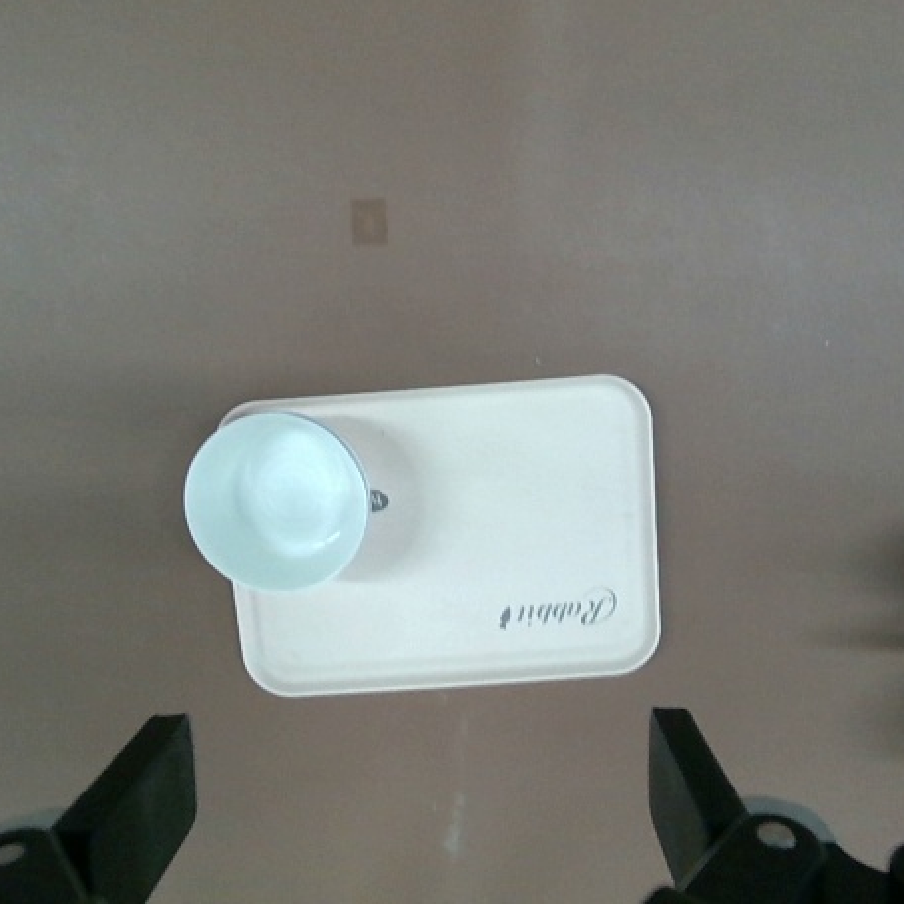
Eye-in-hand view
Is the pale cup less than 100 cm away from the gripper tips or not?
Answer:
yes
